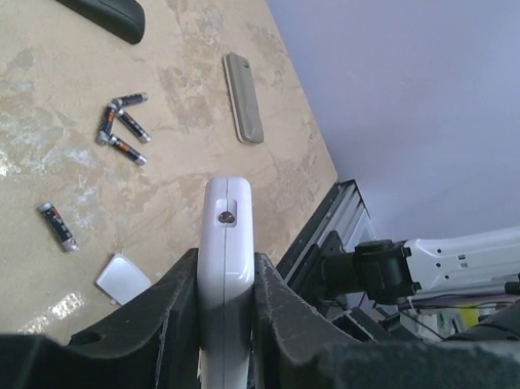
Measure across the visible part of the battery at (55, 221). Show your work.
Physical size ~ 4.3 cm
Endpoints: (44, 204), (74, 250)
Apparent size = sqrt((74 - 44)**2 + (250 - 204)**2) = 55 px
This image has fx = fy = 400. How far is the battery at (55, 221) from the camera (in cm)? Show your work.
Distance from the camera = focal length * physical size / apparent size = 400 * 4.3 / 55 = 31.3 cm
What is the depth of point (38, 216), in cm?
30.4
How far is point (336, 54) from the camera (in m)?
0.77
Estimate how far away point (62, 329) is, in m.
0.30
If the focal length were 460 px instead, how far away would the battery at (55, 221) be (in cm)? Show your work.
Distance from the camera = focal length * physical size / apparent size = 460 * 4.3 / 55 = 36.0 cm
